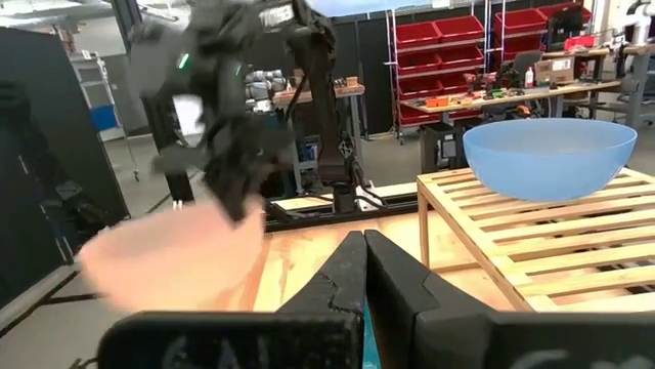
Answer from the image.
**Relative to my fingertips, how far to the side is the light blue bowl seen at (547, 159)? Reply in plain English.**
In the left-right direction, the light blue bowl is displaced from the claw by 7.9 in to the right.

**What's the depth to the light blue bowl? Reply in plain English.**
Along the camera's viewing axis, the light blue bowl is 12.5 in out.

